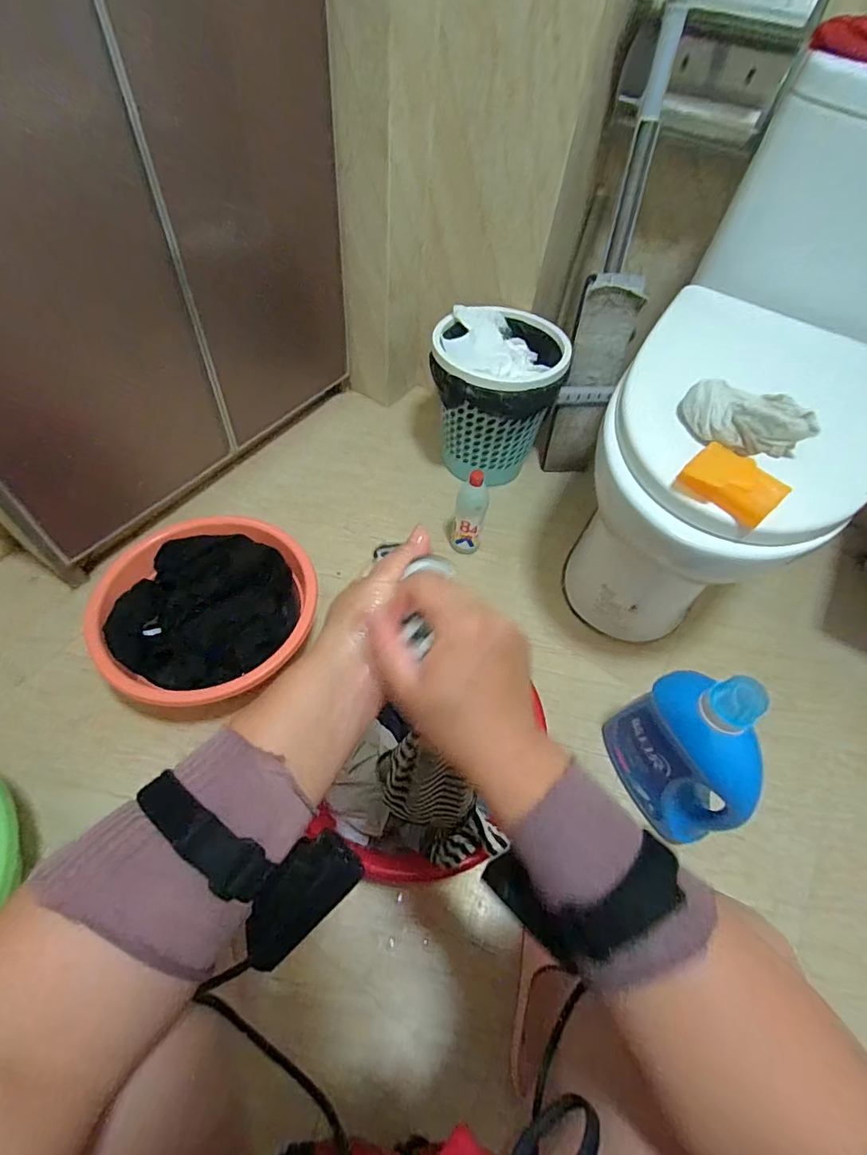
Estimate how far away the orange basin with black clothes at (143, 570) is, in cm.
85.4
